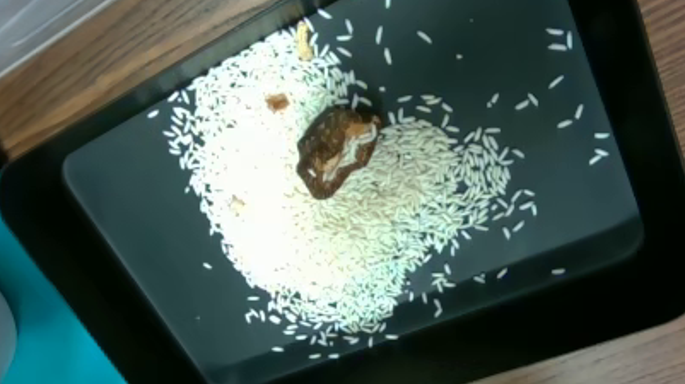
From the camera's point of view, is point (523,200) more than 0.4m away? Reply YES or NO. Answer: NO
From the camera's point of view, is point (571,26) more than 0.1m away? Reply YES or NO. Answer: YES
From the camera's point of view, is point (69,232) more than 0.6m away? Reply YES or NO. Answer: NO
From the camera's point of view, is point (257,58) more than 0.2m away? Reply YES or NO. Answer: YES
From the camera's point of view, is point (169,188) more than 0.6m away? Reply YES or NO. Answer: NO
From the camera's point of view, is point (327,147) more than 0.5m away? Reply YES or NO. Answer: NO
